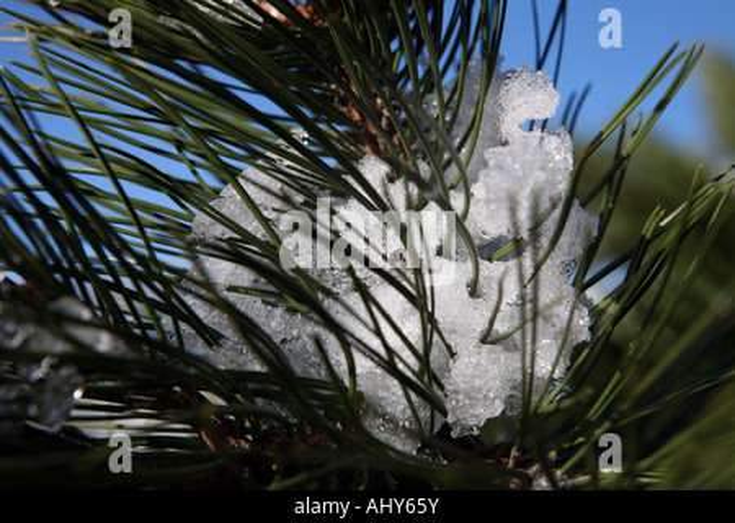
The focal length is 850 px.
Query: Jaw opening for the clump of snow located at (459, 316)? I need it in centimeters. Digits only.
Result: 10.5
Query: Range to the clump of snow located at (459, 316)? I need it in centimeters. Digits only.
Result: 23.2
